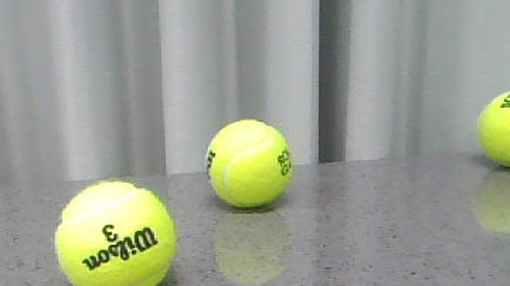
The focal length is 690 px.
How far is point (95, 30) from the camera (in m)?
0.64
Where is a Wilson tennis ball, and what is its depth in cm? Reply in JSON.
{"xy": [248, 156], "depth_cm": 51.9}
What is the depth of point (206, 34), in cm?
64.6
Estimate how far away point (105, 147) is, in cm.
67.8
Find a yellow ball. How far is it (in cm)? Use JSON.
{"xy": [116, 237], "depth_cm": 36.8}
